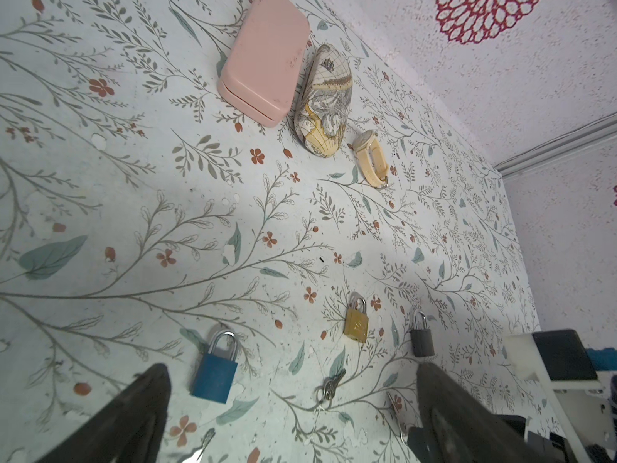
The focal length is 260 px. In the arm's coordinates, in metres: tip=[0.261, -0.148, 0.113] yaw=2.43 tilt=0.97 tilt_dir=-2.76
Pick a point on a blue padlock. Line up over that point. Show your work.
Blue padlock: at (214, 370)
Where the gripper would land: (207, 358)
Offset right in the picture ≈ 0.005 m
Offset up in the picture ≈ -0.007 m
Picture right, in the arm's axes = (cos(yaw), sin(yaw)) = (cos(2.43), sin(2.43)) = (-0.757, 0.653)
Picture up, in the arm's axes = (-sin(yaw), cos(yaw)) = (-0.653, -0.757)
Move = offset right × picture right + offset up × picture up = 0.005 × (-0.757, 0.653) + (-0.007) × (-0.653, -0.757) = (0.001, 0.009) m
New position = tip + move = (0.261, -0.148) + (0.001, 0.009) = (0.262, -0.139) m
Distance to move = √(0.001² + 0.009²) = 0.009 m
Lined up already (within 0.02 m)? 0.009 < 0.02, so yes
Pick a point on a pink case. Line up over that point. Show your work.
Pink case: at (264, 60)
Where the gripper would land: (207, 358)
Offset right in the picture ≈ 0.021 m
Offset up in the picture ≈ 0.249 m
Picture right, in the arm's axes = (cos(yaw), sin(yaw)) = (cos(2.43), sin(2.43)) = (-0.757, 0.653)
Picture up, in the arm's axes = (-sin(yaw), cos(yaw)) = (-0.653, -0.757)
Move = offset right × picture right + offset up × picture up = 0.021 × (-0.757, 0.653) + 0.249 × (-0.653, -0.757) = (-0.178, -0.175) m
New position = tip + move = (0.261, -0.148) + (-0.178, -0.175) = (0.083, -0.323) m
Distance to move = √((-0.178)² + (-0.175)²) = 0.250 m
Lined up already (within 0.02 m)? 0.250 ≥ 0.02, so no
